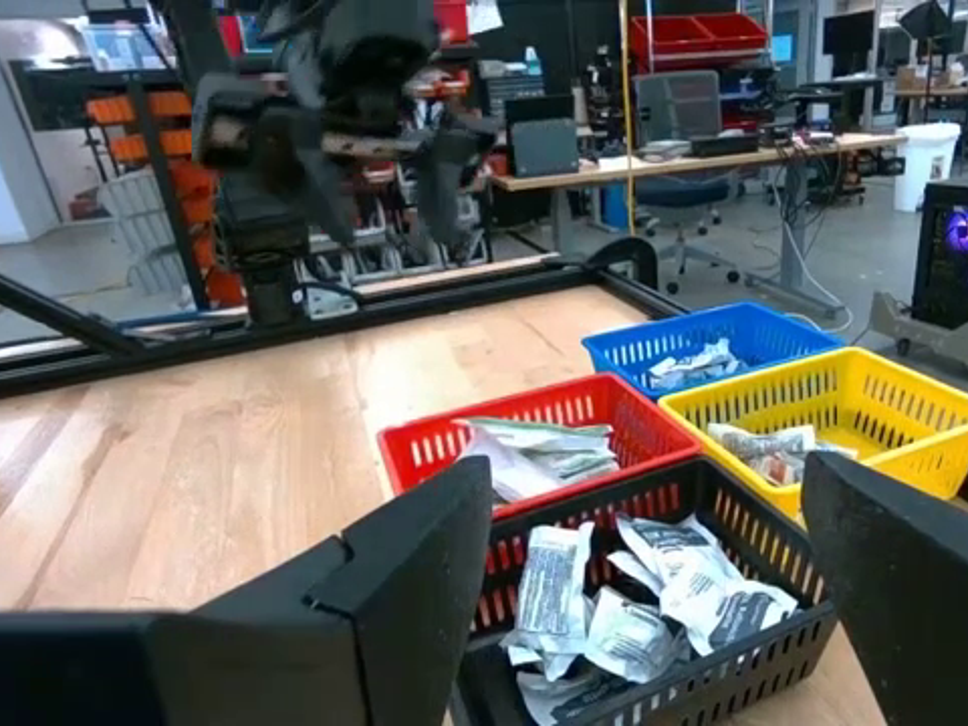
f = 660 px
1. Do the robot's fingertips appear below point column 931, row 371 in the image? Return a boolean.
True
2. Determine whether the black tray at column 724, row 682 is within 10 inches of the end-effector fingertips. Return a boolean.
True
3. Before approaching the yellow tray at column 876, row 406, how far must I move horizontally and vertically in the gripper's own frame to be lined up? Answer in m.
Right by 0.17 meters and down by 0.11 meters
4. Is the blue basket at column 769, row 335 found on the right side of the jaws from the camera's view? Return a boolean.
True
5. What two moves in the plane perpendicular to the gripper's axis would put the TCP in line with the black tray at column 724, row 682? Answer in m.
Right by 0.04 meters and down by 0.14 meters
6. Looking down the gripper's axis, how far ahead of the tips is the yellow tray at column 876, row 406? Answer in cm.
28 centimeters
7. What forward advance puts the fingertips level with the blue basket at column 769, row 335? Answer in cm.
38 centimeters
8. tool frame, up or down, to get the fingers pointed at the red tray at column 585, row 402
Down
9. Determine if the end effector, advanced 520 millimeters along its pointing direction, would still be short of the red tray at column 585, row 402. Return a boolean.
False
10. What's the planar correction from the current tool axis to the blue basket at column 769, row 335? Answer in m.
Right by 0.13 meters and down by 0.10 meters
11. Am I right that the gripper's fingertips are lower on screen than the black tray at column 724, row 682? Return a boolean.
False
